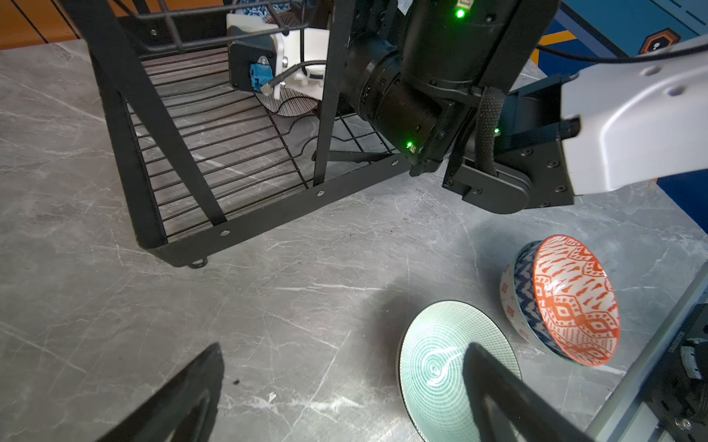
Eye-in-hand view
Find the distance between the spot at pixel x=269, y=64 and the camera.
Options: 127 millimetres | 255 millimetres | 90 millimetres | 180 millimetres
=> 180 millimetres
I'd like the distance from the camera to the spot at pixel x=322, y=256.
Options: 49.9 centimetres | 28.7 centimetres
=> 28.7 centimetres
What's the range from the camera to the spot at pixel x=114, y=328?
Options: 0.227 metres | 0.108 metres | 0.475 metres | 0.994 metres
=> 0.227 metres
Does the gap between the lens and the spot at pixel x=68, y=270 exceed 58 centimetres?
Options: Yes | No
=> No
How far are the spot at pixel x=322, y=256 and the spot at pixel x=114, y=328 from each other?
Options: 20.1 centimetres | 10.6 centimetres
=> 20.1 centimetres
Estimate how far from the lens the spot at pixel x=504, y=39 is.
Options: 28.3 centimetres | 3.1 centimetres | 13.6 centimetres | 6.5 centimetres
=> 13.6 centimetres
